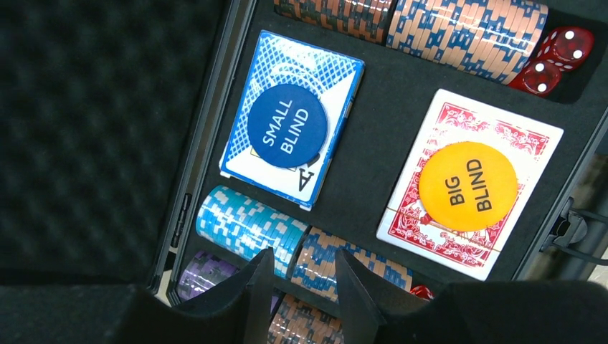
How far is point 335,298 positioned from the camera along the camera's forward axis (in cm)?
18.8

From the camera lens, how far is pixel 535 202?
16.6cm

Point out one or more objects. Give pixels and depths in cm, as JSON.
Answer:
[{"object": "SMALL BLIND disc", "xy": [287, 125], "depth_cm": 18.2}, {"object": "BIG BLIND disc", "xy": [467, 185], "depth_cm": 16.5}]

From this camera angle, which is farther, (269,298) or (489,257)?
(489,257)

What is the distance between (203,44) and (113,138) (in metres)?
0.083

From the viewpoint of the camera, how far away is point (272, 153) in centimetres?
18.7

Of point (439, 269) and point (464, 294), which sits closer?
point (464, 294)

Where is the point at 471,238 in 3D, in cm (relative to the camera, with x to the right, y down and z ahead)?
(9.0, 3.5, 17.2)

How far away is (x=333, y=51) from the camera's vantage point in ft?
0.575

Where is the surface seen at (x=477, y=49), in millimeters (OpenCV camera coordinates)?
(83, -62, 152)

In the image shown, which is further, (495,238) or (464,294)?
(495,238)

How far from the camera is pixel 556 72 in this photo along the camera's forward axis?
16.2 centimetres

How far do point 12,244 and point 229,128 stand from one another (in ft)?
0.466

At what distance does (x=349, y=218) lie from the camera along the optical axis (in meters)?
0.191

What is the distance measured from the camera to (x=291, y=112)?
0.593 feet

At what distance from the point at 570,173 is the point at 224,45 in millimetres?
211

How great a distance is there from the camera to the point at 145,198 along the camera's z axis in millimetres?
217

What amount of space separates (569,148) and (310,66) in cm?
14.4
